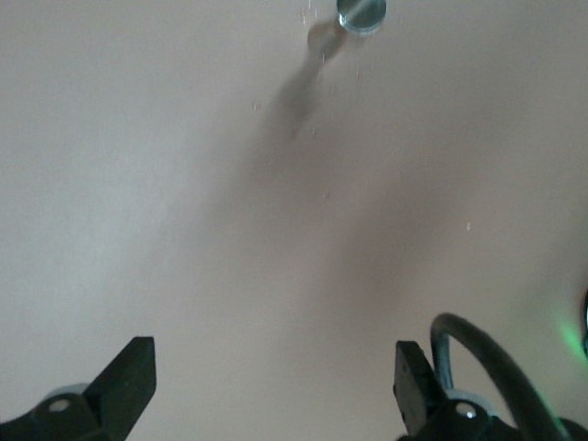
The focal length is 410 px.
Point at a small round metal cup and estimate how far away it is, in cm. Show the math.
Position in the image: (361, 4)
Edge pixels: (336, 3), (386, 3)
Size in the image = 386 - 336 = 50 px
True size ~ 4.6 cm
Depth = focal length * true size / size in the image = 410 * 4.6 / 50 = 37.7 cm
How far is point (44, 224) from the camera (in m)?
0.432
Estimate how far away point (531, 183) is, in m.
0.554
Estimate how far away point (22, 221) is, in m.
0.427
